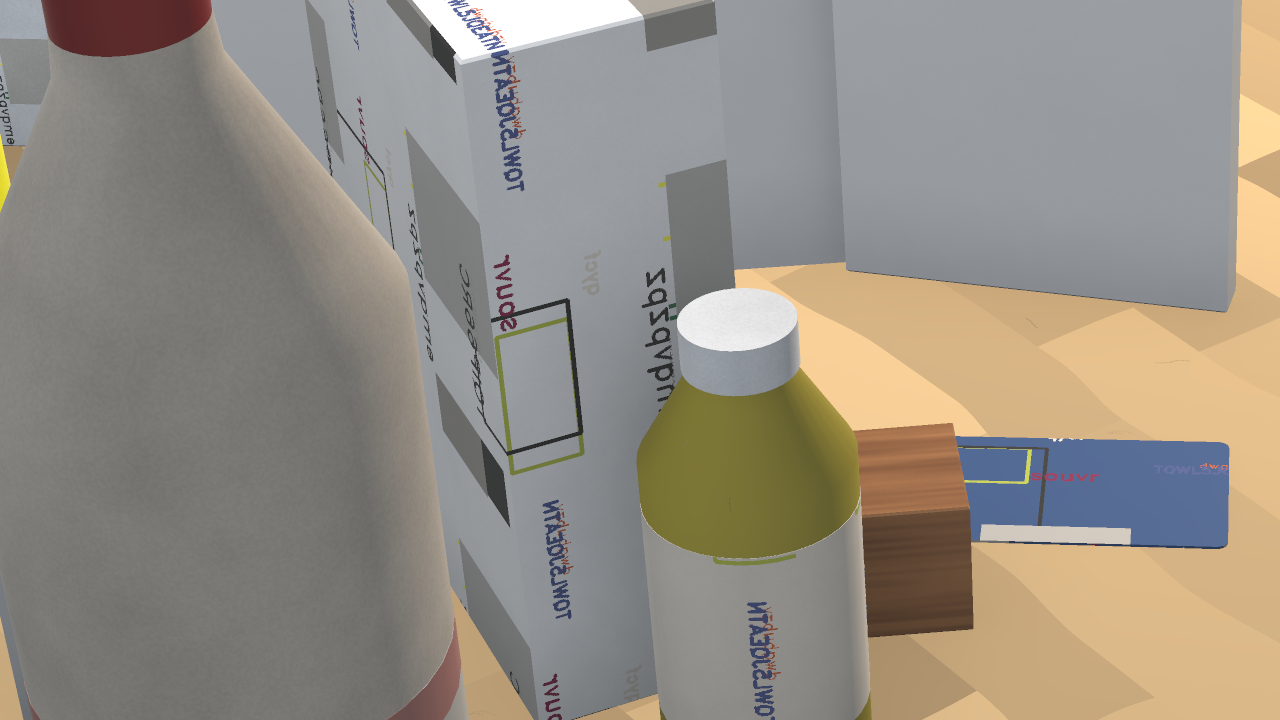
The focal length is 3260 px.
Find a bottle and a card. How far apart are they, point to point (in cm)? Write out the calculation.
Bottle: pixel (753, 526), depth ~ 80.4 cm
Card: pixel (1097, 491), depth ~ 95.5 cm
Gap in the image plane ~ 10.6 cm
Depth gap = 95.5 - 80.4 = 15.1 cm
Distance = sqrt(gap in the image plane**2 + depth gap**2) = sqrt(10.6**2 + 15.1**2) = 18.4 cm
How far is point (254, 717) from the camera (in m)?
0.621
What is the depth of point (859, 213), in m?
1.057
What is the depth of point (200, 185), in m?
0.586
